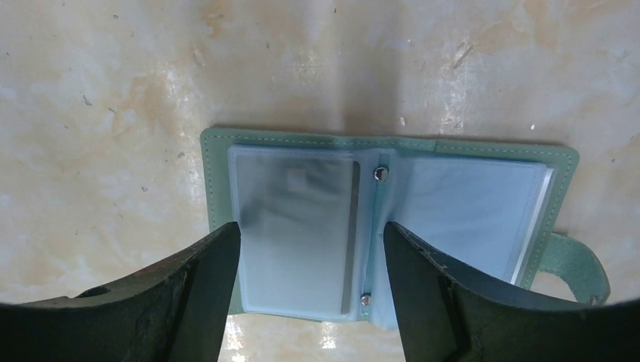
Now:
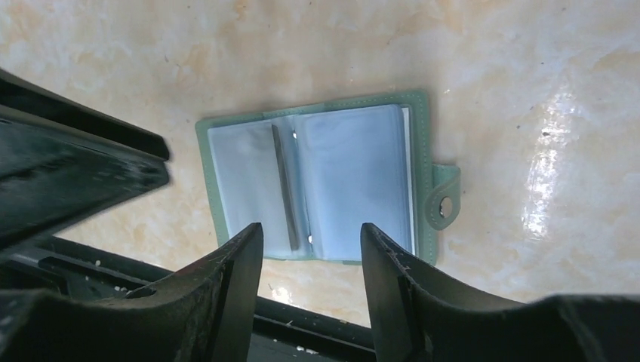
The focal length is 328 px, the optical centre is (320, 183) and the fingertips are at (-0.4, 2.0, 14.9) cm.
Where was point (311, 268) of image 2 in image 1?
[354, 338]
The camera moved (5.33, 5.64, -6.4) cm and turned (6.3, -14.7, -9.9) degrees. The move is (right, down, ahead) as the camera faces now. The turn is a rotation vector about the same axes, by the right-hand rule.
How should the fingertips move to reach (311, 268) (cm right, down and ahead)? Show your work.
In image 1: (354, 338)
Lens distortion: small
Corrected for the turn = (354, 338) rotated by (-6.3, 14.7, 9.9) degrees = (413, 406)
Shift in y = 406 − 268 = 138 px
Pixels from centre = 406 − 183 = 223 px
Depth = (focal length × move down − pixels from centre × move ahead) / shift = (328 × 5.64 − 223 × (-6.4)) / 138 = (1849.92 − (-1427.2)) / 138 = 3277.12 / 138 = 23.7 cm
Right of the camera = (x − centre x) × depth / focal length = (311 − 320) × 23.7 / 328 = -0.7 cm
Down from the camera = (y − centre y) × depth / focal length = (268 − 183) × 23.7 / 328 = 6.1 cm
From the fingertips = (right, down, depth) − fingertips = (-0.7, 6.1, 23.7) − (-0.4, 2.0, 14.9) = (-0.3, 4.1, 8.8) cm
Between the fingers? no
